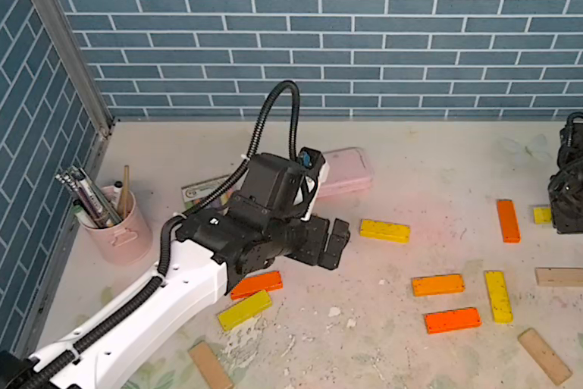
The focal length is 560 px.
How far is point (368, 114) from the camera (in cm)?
127.2
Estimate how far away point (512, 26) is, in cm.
109.2
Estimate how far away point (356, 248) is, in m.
1.023
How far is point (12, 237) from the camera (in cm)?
94.2
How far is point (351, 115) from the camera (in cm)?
127.5
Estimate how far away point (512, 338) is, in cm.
92.4
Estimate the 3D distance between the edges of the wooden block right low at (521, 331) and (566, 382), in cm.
9.8
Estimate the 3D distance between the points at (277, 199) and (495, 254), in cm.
53.9
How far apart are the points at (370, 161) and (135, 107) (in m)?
0.544
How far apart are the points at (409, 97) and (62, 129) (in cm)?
71.4
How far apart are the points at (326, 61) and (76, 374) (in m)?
0.825
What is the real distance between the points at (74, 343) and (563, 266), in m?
0.817
